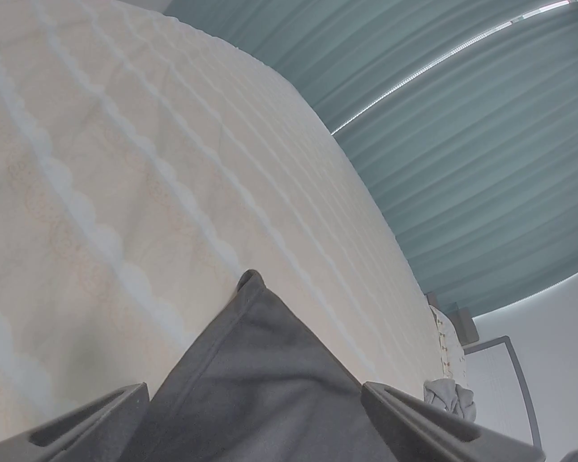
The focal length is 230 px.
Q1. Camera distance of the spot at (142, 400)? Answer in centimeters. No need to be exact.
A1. 7

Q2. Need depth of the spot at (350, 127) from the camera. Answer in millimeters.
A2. 1402

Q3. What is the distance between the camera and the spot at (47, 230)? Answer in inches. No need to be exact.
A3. 3

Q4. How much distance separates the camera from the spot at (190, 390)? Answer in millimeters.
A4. 100

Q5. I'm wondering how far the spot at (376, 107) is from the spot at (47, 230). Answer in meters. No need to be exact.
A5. 1.57

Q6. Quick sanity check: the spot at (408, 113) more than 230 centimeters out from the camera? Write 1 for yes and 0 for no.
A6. 0

